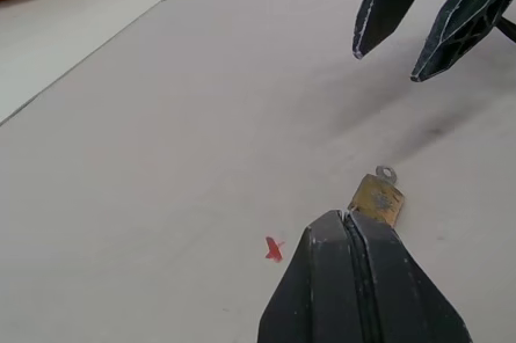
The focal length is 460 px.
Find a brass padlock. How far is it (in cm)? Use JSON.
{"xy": [377, 197], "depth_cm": 21.3}
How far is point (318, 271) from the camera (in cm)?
7.1
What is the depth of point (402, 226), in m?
0.206
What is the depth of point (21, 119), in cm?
28.7
